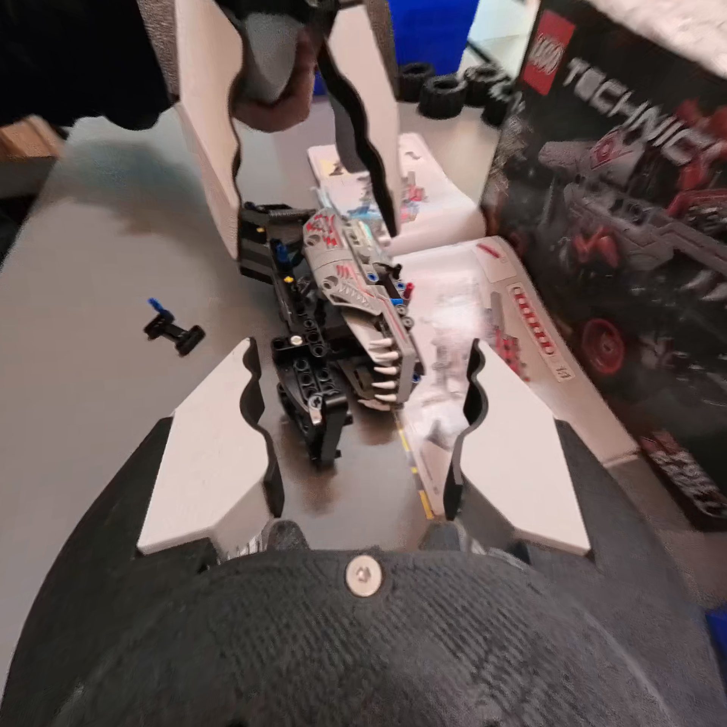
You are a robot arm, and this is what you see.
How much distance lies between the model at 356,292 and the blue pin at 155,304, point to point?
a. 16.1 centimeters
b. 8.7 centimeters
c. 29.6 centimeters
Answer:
a.
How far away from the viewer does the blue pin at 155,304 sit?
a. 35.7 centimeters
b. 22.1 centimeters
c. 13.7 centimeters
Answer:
b.
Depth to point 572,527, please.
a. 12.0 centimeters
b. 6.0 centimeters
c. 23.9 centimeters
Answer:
b.
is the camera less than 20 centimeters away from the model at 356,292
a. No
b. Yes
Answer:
b.
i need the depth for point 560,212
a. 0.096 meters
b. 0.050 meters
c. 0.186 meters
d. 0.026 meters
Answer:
c.
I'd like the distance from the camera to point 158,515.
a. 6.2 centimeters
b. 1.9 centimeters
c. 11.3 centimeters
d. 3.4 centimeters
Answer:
a.
